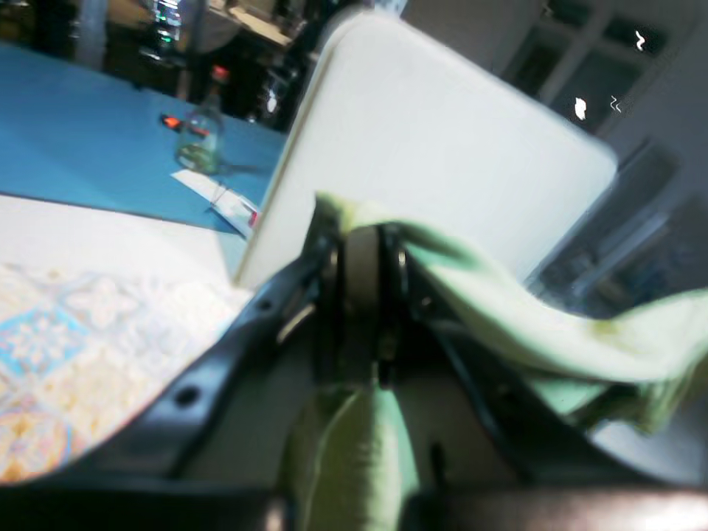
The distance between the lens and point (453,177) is 0.699 meters.
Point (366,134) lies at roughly 0.588 meters from the camera.
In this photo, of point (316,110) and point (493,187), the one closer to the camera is point (316,110).
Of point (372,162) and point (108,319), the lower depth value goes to point (108,319).
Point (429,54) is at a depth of 0.549 meters.
